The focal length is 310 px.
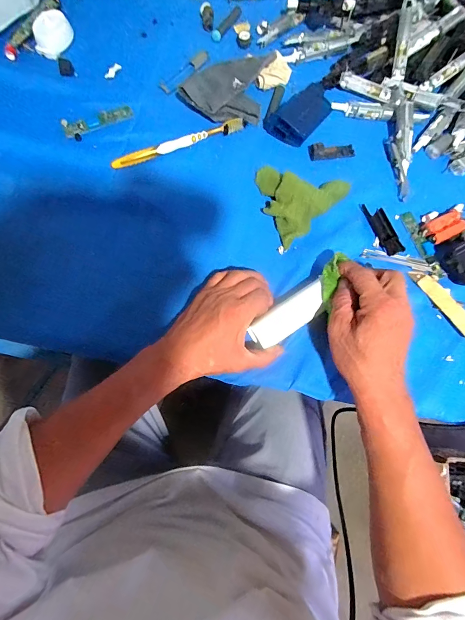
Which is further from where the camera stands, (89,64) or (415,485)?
(89,64)

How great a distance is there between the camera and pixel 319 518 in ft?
1.331

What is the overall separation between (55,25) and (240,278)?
0.458 metres

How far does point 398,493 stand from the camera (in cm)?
26.6

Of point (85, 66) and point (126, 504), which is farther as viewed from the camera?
point (85, 66)

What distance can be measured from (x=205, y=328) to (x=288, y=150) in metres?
0.279

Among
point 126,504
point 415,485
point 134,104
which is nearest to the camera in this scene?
point 415,485

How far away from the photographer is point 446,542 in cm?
25.2

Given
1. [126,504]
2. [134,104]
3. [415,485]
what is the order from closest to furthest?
1. [415,485]
2. [126,504]
3. [134,104]

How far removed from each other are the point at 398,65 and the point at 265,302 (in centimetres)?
39.8

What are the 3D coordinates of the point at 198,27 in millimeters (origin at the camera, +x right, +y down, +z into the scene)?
(-52, -423, 465)

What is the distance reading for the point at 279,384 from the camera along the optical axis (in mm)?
350

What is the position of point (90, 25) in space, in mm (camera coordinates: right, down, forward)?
(-211, -424, 462)

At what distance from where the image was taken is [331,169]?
1.373 feet

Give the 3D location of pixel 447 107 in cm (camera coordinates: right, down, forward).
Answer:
(29.5, -27.8, 42.7)

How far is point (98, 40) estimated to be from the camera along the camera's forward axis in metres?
0.455

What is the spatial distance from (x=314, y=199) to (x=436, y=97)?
24.7cm

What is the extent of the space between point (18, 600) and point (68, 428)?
13.6 centimetres

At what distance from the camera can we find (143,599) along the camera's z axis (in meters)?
0.281

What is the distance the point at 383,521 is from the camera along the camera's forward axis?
275 mm

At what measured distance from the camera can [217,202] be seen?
398mm

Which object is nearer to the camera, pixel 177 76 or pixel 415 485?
pixel 415 485

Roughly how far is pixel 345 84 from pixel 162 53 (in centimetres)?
26.9
